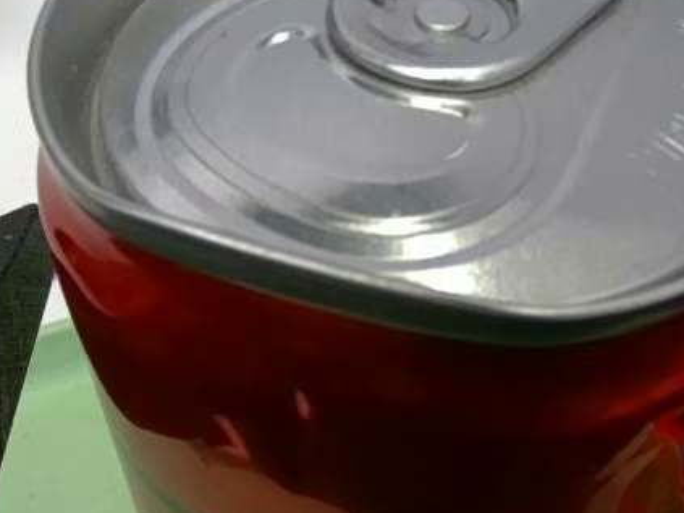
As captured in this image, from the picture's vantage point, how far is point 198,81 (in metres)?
0.084

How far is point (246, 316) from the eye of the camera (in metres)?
0.071

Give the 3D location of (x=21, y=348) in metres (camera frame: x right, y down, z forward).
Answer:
(-0.034, 0.010, 0.110)

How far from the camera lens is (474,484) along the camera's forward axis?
7.3 cm

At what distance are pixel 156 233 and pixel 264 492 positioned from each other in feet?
0.069

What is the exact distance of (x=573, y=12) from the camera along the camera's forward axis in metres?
0.085

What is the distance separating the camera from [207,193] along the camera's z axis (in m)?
0.075

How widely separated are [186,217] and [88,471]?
157 millimetres

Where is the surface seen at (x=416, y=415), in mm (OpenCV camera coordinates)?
(5, 10, 69)

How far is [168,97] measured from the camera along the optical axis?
0.273ft

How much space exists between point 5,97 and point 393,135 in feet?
0.812

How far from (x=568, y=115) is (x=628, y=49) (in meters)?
0.010

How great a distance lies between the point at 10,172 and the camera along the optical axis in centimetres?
28.0

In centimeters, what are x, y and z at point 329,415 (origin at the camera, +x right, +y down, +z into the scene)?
(-0.1, 1.1, 7.1)

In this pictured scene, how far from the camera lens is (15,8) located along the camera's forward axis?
0.330 m

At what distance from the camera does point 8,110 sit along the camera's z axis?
298 mm

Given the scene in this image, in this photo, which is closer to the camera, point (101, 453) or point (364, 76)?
point (364, 76)

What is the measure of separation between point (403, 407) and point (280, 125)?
24mm
